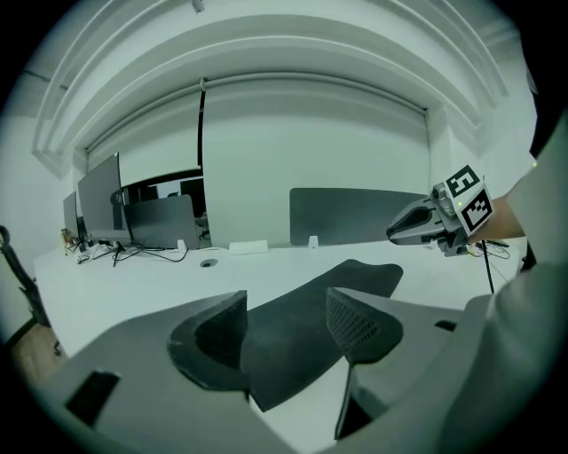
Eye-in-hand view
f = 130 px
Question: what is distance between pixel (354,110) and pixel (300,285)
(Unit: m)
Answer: 1.047 m

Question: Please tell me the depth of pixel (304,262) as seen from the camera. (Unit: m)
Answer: 0.471 m

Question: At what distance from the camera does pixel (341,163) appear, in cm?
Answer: 74.6 cm

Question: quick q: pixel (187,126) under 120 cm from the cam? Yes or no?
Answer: Yes

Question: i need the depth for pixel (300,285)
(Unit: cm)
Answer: 35.2 cm

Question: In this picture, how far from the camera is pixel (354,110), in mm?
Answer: 652 mm

